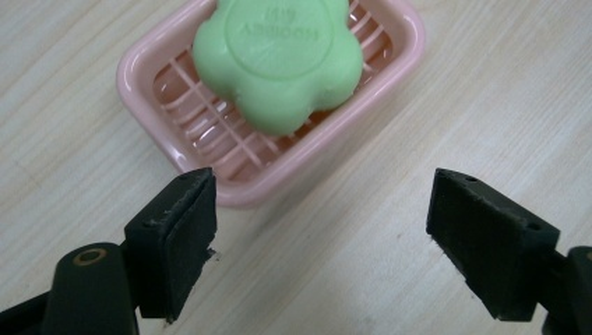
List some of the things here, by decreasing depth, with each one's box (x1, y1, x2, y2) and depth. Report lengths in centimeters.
pink plastic soap dish: [117, 0, 424, 207]; 14.1 cm
green flower-shaped soap: [193, 0, 363, 135]; 10.8 cm

